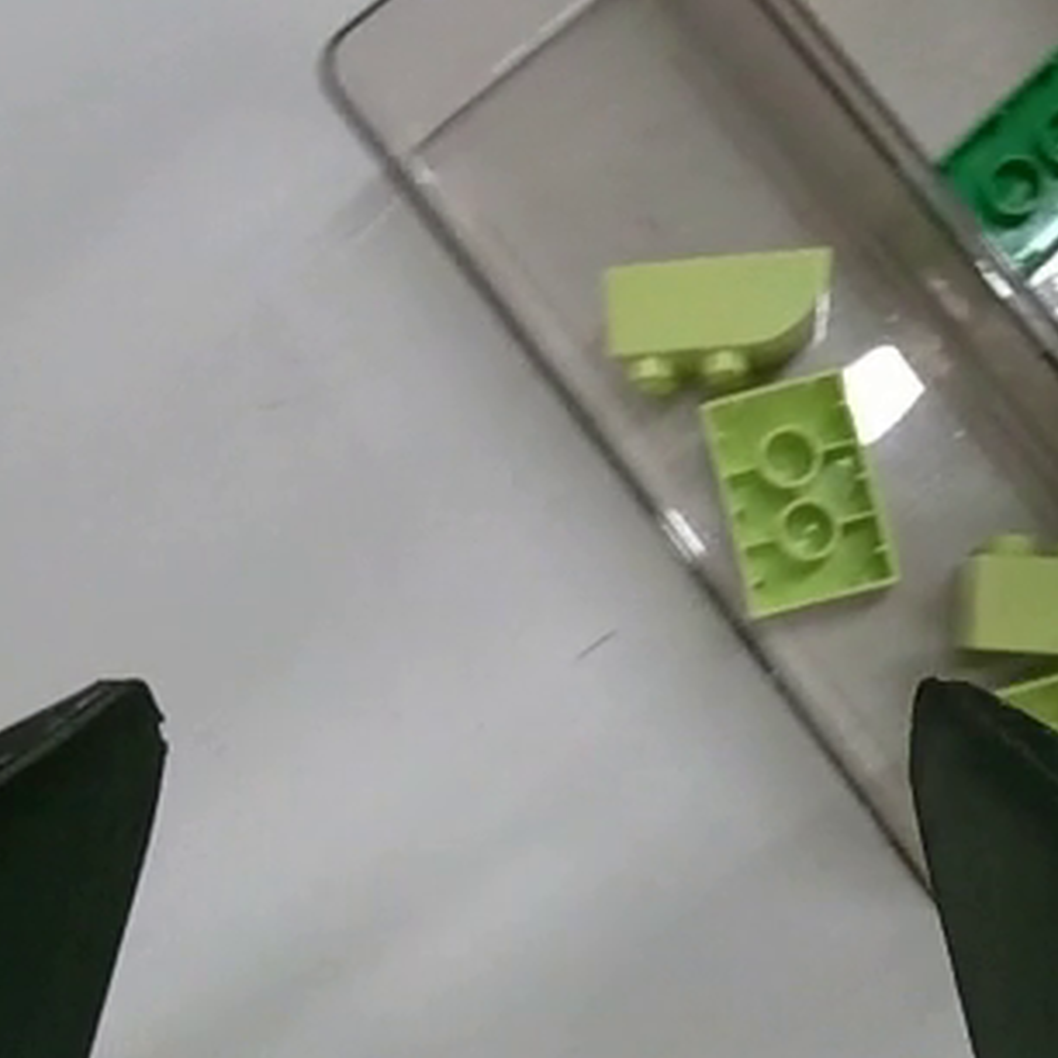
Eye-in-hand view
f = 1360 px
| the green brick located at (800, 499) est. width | 0.03 m |
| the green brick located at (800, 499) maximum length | 0.05 m |
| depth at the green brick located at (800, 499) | 0.29 m |
